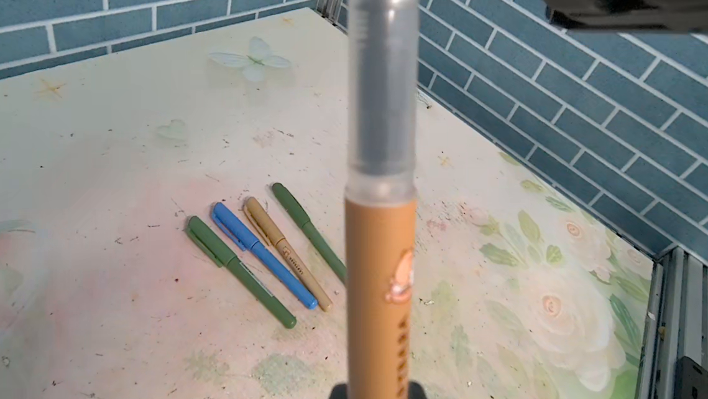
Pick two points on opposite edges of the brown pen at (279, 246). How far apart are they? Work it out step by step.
True size ≈ 13.2 cm
Edge pixels: (245, 201), (328, 309)
Size in pixels = √((328 - 245)² + (309 - 201)²) = 136 px
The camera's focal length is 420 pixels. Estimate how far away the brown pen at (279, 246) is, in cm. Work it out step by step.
Distance from the camera = focal length · true size / size in pixels = 420 · 13.2 / 136 = 40.8 cm
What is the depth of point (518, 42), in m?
0.661
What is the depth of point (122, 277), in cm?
34.8
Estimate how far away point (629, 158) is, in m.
0.632
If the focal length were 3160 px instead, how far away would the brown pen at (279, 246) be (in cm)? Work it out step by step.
Distance from the camera = focal length · true size / size in pixels = 3160 · 13.2 / 136 = 306.7 cm
